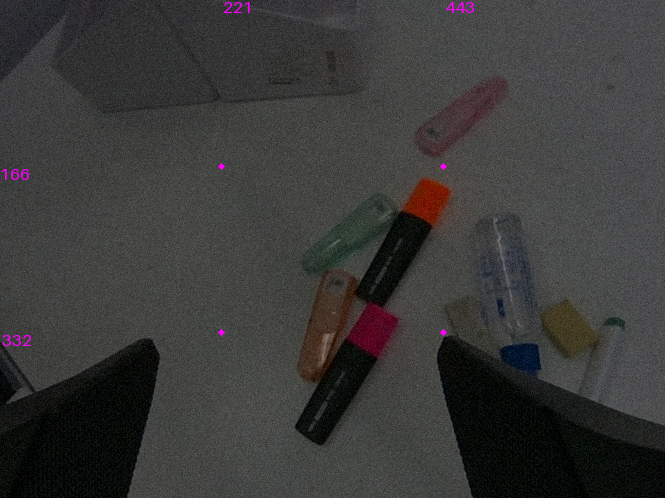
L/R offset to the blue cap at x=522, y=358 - 13.9cm to the right
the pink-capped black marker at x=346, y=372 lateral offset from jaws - 3.2cm to the right
